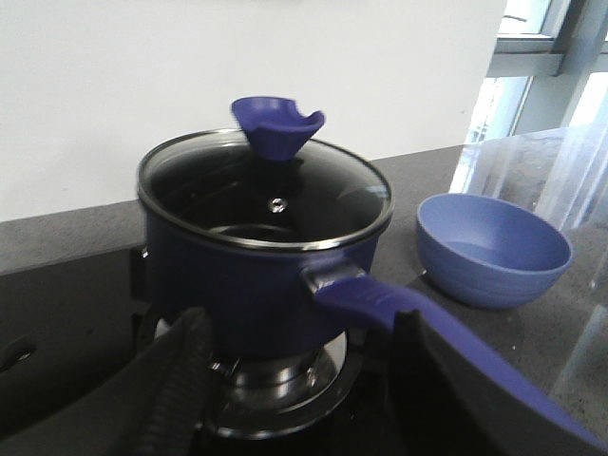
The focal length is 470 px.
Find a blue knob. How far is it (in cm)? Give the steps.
Position in the image: (277, 128)
Endpoints: (240, 129), (318, 129)
Apparent size = 318 - 240 = 78 px
Actual size: about 4.7 cm
Distance from the camera = focal length * actual size / apparent size = 470 * 4.7 / 78 = 28.3 cm
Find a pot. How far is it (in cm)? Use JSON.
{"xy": [248, 295], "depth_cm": 25.7}
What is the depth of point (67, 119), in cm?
47.1
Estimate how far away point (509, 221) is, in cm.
51.8
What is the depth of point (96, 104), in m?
0.48
